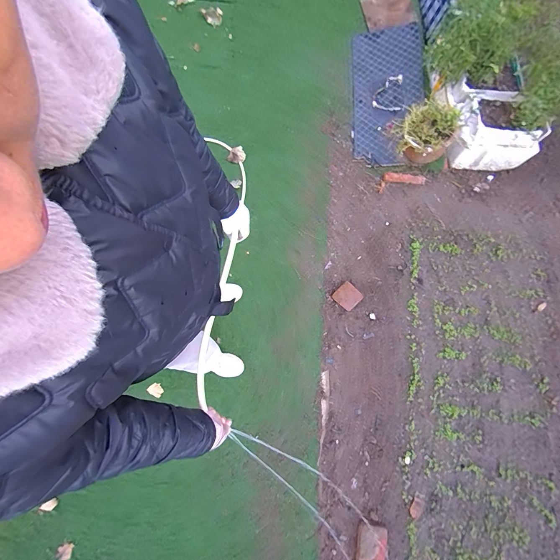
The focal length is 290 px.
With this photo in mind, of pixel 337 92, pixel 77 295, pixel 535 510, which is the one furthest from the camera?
pixel 337 92

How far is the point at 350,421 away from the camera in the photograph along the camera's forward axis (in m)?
1.346

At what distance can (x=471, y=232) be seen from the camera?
61.24 inches

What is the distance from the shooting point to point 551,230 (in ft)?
5.129

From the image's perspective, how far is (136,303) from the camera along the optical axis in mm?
258

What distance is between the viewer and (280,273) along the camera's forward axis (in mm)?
1491

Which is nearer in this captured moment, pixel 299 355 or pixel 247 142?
pixel 299 355

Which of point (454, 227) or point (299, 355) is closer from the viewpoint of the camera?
point (299, 355)

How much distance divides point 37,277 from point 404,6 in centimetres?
249.7

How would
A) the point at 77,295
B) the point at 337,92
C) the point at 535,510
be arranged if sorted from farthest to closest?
the point at 337,92
the point at 535,510
the point at 77,295

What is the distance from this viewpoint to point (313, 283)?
4.886 ft

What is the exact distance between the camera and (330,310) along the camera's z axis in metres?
1.464

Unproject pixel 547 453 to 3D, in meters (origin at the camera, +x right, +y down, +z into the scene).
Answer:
(1.234, 0.800, 1.337)

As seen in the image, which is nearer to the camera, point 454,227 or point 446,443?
point 446,443

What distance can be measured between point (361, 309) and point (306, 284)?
0.988ft

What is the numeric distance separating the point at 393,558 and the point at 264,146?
202.5 centimetres

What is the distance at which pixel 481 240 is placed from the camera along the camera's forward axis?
1.547 metres

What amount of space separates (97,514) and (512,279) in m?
2.216

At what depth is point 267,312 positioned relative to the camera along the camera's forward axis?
4.743 ft

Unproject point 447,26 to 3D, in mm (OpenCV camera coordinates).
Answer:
(857, -1295, 1483)

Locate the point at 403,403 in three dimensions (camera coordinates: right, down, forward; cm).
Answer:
(56.8, 56.8, 133.2)

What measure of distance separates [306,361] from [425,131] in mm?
1266

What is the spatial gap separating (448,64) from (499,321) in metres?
1.352
